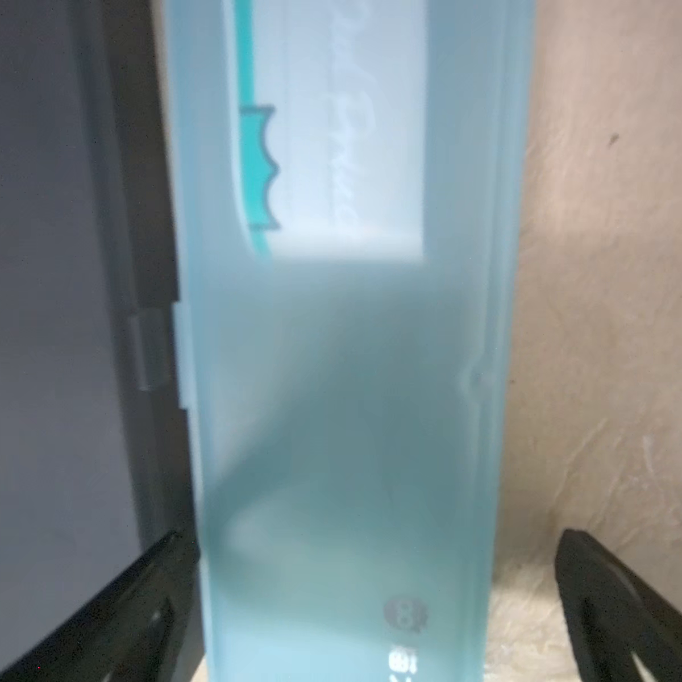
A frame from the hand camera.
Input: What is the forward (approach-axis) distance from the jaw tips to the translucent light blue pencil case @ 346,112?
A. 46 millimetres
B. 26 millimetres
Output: B
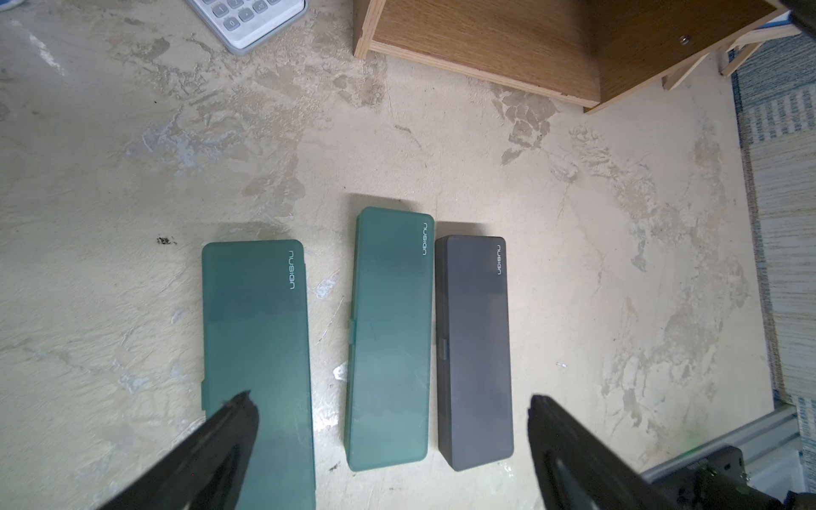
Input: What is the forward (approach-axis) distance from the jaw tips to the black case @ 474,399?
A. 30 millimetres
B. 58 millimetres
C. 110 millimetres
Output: C
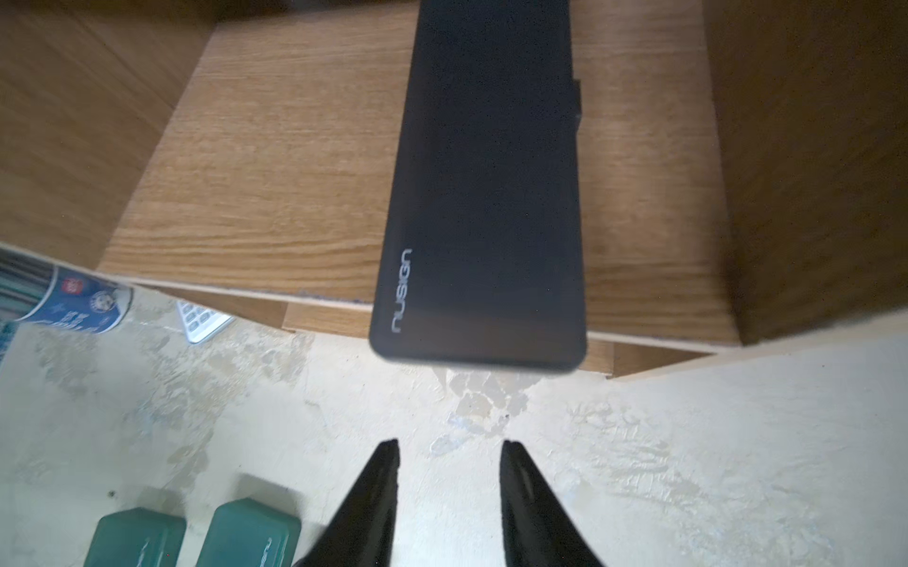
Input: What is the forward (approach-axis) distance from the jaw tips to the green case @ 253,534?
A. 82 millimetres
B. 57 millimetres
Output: A
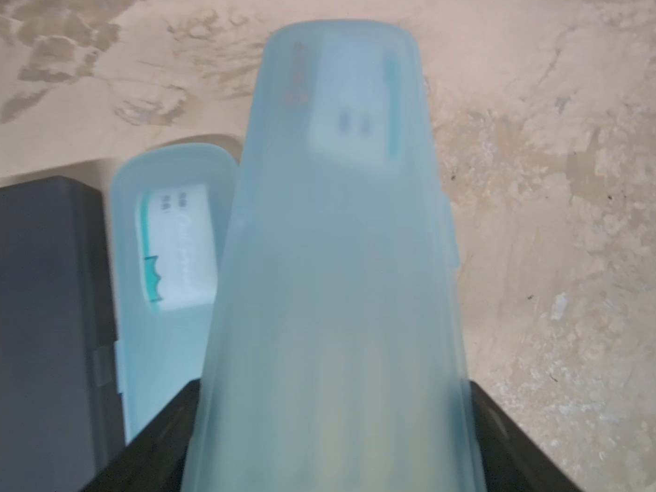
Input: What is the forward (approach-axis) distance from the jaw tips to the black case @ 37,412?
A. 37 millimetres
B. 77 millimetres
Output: A
